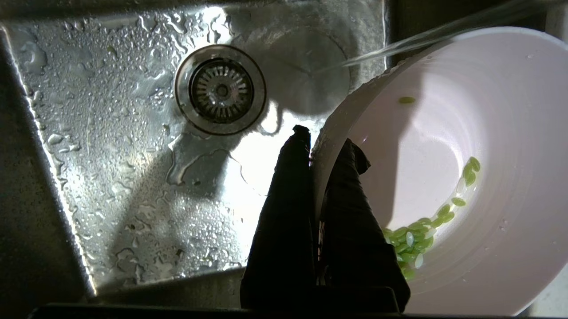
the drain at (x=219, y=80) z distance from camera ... 37.9 cm
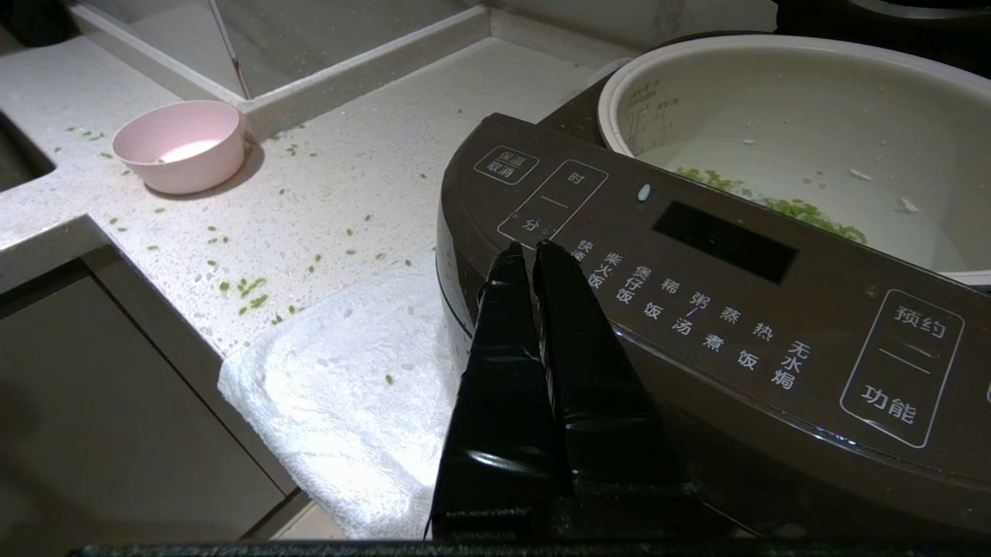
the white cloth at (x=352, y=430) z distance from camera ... 32.6 cm
